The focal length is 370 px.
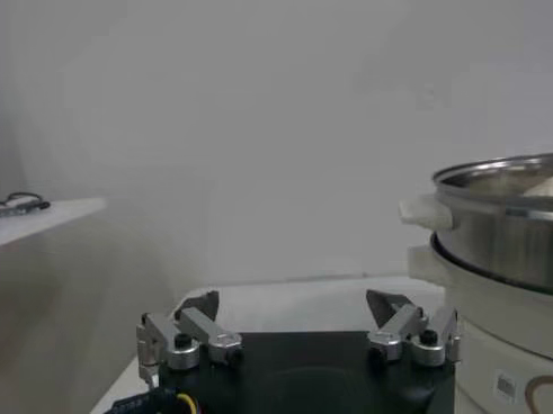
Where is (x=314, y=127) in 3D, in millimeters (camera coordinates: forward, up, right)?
(666, 142, 68)

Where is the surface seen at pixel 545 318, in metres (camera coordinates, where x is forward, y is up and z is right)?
(0.276, -0.084, 0.202)

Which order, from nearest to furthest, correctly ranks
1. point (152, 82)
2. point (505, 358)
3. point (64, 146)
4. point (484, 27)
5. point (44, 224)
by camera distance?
point (505, 358) < point (44, 224) < point (484, 27) < point (152, 82) < point (64, 146)

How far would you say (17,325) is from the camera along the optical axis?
83.5 centimetres

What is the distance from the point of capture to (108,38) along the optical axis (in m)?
0.685

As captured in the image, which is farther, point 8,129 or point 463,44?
point 8,129

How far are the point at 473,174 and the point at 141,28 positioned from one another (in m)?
0.608

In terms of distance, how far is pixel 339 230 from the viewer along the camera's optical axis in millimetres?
699

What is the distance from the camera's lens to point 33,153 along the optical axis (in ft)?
2.464

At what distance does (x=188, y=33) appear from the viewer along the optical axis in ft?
2.175

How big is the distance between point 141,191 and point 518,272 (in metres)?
0.647

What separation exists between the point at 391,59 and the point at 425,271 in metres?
0.405

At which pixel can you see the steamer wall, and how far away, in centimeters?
(542, 237), 26.5 centimeters

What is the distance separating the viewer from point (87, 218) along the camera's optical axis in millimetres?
762

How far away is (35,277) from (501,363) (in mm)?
875

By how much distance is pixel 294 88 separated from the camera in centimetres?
65.7

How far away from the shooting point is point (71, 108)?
721mm

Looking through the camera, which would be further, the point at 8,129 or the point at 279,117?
the point at 8,129
